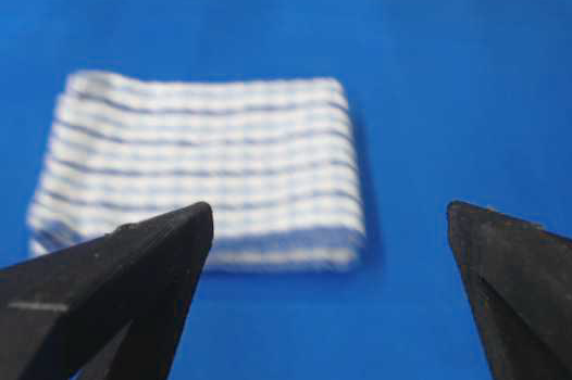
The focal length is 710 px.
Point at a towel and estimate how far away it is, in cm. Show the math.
Pixel: (262, 150)
Endpoints: (44, 167), (358, 177)
Size in the image = √((358 - 44)² + (177 - 167)²) = 314 px
True size ≈ 17.3 cm
Depth = focal length × true size / size in the image = 710 × 17.3 / 314 = 39.1 cm
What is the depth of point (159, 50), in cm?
49.6
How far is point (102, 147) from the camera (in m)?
0.408
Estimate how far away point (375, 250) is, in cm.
38.3
